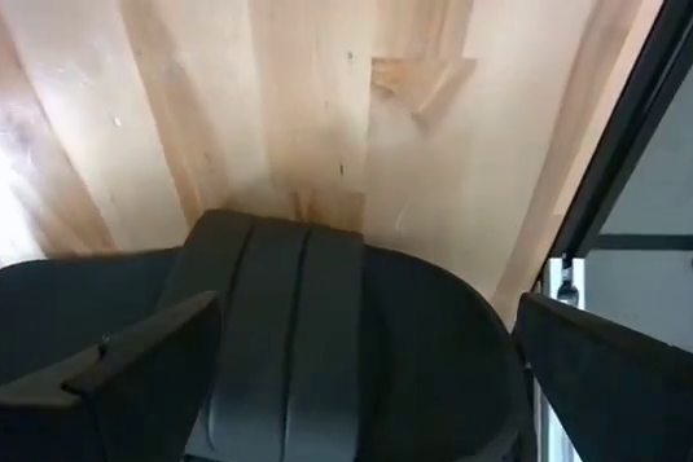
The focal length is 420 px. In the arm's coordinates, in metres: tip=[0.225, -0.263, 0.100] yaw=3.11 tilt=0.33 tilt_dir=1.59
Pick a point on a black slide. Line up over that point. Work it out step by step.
Black slide: at (292, 350)
Spot straight below the gripper: (353, 143)
Error right in the picture ≈ -0.026 m
Error up in the picture ≈ -0.043 m
Picture right, in the arm's axes = (cos(yaw), sin(yaw)) = (cos(3.11), sin(3.11)) = (-1.000, 0.032)
Picture up, in the arm's axes = (-sin(yaw), cos(yaw)) = (-0.032, -1.000)
Move = error right × picture right + error up × picture up = -0.026 × (-1.000, 0.032) + (-0.043) × (-0.032, -1.000) = (0.027, 0.042) m
Goal = tip + move = (0.225, -0.263) + (0.027, 0.042) = (0.252, -0.221) m
Distance to move = √(0.027² + 0.042²) = 0.050 m
Lined up to begin with (within 0.02 m)? 0.050 ≥ 0.02, so no
